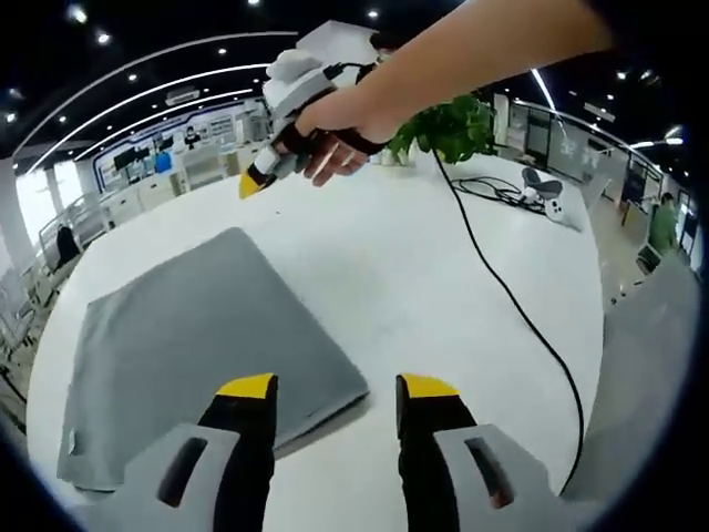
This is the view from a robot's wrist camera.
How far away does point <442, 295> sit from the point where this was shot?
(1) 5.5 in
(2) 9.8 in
2

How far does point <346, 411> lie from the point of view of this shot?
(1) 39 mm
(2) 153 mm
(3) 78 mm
2

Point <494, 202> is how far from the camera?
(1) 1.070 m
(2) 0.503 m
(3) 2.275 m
2

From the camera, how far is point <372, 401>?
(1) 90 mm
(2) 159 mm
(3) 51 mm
2

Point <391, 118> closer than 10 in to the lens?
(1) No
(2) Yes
2

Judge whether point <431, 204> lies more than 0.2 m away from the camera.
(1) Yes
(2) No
1

